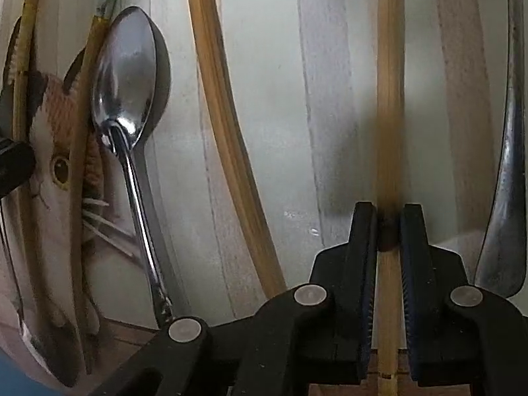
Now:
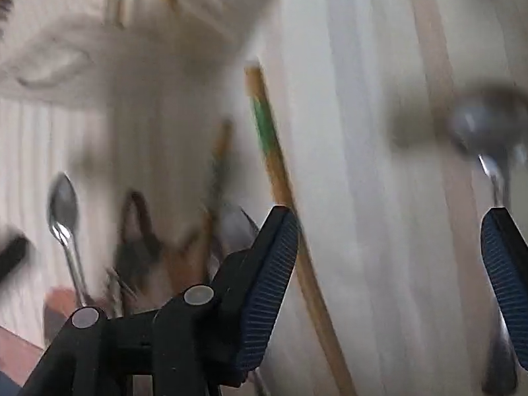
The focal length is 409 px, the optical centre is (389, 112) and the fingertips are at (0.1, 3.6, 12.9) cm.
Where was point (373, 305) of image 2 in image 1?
[316, 143]
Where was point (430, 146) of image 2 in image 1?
out of view
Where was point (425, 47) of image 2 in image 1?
out of view
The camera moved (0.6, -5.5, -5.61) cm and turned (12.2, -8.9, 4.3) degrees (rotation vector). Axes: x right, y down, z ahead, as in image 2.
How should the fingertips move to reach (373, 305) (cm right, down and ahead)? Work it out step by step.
Same point in image 1: (316, 143)
Lens distortion: too large to triangulate
Depth ≈ 18.4 cm
Right of the camera ≈ -0.8 cm
Down from the camera ≈ 9.4 cm
Offset = (right, down, depth) - fingertips = (-0.8, 9.4, 18.4) - (0.1, 3.6, 12.9) = (-0.9, 5.8, 5.5) cm
Between the fingers? no
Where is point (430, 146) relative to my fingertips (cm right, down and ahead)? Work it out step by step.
Same point in image 1: out of view, so can't triangulate
Depth ≈ 19.1 cm
Right of the camera = (x - centre x) · depth / focal length = (430 - 389) · 19.1 / 409 = 1.9 cm
Down from the camera = (y - centre y) · depth / focal length = (146 - 112) · 19.1 / 409 = 1.6 cm
Offset = (right, down, depth) - fingertips = (1.9, 1.6, 19.1) - (0.1, 3.6, 12.9) = (1.8, -2.0, 6.2) cm
Between the fingers? no
